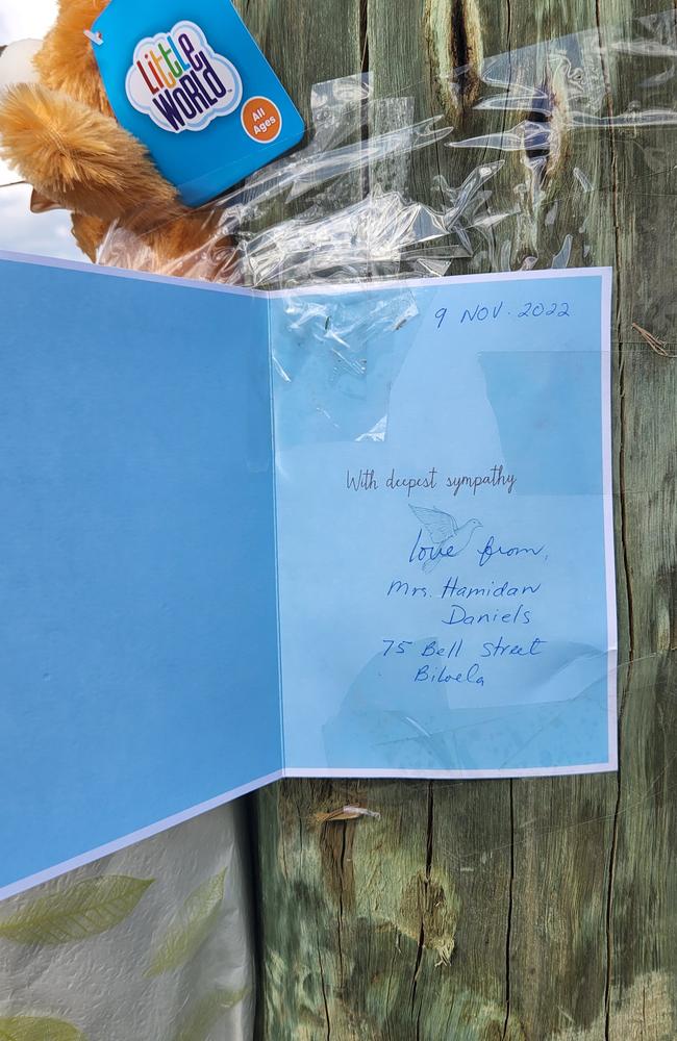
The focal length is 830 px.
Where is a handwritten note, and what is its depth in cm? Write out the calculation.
Pixel: (456, 547)
Edges: (410, 771), (515, 280)
Span in the image = sqrt((515 - 410)**2 + (771 - 280)**2) = 502 px
Real span ~ 17.9 cm
Distance = focal length * real span / span in the image = 830 * 17.9 / 502 = 29.6 cm
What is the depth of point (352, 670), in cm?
30.2
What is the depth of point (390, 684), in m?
0.301
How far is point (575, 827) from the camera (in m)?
0.306
